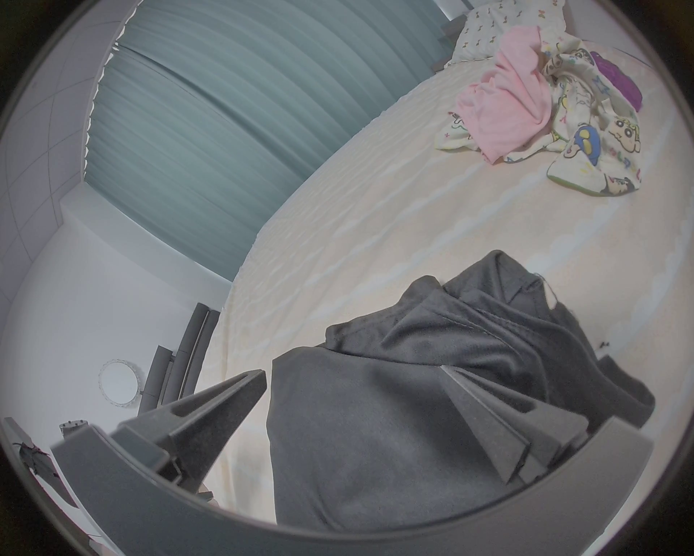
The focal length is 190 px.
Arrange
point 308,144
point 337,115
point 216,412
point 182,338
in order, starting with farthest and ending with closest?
point 182,338 → point 308,144 → point 337,115 → point 216,412

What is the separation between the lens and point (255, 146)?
1149 millimetres

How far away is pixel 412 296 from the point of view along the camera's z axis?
153 mm

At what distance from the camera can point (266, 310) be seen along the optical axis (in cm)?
41.6

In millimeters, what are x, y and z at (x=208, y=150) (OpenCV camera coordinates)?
(-1105, -1026, 1106)

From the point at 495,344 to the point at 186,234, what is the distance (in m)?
2.50

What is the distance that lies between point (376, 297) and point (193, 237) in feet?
7.71

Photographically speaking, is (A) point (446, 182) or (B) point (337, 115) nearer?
(A) point (446, 182)

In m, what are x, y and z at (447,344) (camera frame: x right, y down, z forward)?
(0.068, 0.044, 0.113)

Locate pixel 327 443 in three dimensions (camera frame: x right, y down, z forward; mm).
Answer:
(-17, 146, 133)

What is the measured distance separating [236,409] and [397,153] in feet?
1.57

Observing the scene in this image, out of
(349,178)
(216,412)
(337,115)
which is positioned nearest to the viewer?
(216,412)

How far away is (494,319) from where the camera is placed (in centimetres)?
10.0

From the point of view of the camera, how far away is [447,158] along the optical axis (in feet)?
0.77

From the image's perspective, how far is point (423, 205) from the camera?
0.739ft

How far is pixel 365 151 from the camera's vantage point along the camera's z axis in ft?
1.77

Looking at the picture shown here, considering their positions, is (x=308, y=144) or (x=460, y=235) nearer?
(x=460, y=235)

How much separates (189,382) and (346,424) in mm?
2270

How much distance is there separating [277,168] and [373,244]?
1.45 meters

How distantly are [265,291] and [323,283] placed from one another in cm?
26.9

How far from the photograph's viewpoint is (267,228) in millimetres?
1122

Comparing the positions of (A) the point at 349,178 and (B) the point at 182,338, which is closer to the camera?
(A) the point at 349,178

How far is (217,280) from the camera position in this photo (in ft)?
6.94
